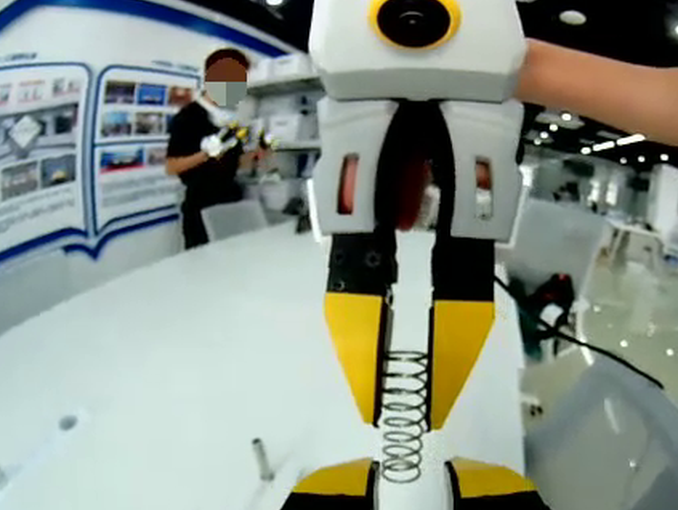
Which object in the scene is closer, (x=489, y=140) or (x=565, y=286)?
(x=489, y=140)

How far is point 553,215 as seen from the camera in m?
1.175

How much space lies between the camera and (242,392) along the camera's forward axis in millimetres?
457

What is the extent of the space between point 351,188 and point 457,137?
0.144 ft

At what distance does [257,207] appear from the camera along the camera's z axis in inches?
69.42

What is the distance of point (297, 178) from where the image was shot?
2.788 m

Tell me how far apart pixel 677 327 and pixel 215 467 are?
4612 mm

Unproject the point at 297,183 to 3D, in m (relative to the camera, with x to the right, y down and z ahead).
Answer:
(-0.352, -0.586, 2.751)

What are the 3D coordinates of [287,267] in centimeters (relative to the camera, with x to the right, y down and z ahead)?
(-16.1, 3.5, 105.7)

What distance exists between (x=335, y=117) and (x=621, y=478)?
1.217 ft

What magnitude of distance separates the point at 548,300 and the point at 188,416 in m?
1.071

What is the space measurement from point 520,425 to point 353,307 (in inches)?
15.60

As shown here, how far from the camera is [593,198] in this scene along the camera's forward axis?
15.070ft

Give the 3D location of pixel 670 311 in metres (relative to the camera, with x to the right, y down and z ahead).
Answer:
(4.027, 0.552, 2.650)

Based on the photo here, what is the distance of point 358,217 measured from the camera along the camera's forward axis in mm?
119

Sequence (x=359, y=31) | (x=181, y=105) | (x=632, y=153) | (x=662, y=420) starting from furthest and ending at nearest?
(x=632, y=153) > (x=181, y=105) > (x=662, y=420) > (x=359, y=31)

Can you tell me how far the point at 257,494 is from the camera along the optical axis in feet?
0.924

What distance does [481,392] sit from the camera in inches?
17.33

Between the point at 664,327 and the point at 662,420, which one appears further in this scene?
the point at 664,327

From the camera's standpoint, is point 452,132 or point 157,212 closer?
point 452,132

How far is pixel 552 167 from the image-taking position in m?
4.945

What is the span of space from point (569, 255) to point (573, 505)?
109.5 cm

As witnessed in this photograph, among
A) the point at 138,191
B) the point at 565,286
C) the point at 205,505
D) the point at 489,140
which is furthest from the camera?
the point at 138,191
